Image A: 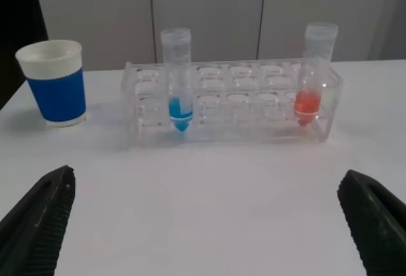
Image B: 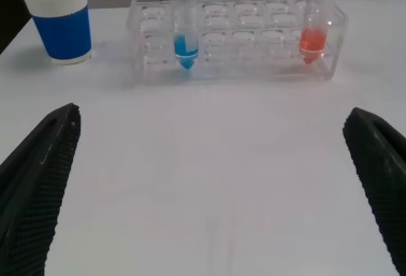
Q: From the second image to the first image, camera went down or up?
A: up
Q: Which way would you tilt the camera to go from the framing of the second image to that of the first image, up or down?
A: up
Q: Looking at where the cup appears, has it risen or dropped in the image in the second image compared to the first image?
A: risen
